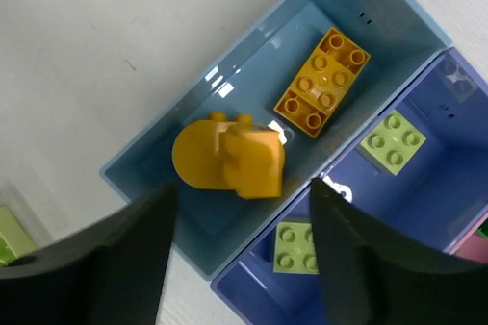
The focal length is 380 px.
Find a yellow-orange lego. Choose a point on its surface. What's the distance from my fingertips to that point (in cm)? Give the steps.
Where the fingertips would meet: pixel (242, 187), depth ≈ 14.9 cm
Yellow-orange lego: pixel (336, 62), depth ≈ 23.4 cm
Ahead = object depth − fingertip depth = 23.4 − 14.9 = 8.5 cm
Right of the fingertips ≈ 5.5 cm
Down from the fingertips ≈ -6.5 cm
Total distance = √(ahead² + right² + down²) = √(8.5² + 5.5² + (-6.5)²) = 12.0 cm
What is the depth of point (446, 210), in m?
0.21
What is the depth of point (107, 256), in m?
0.08
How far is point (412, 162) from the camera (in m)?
0.26
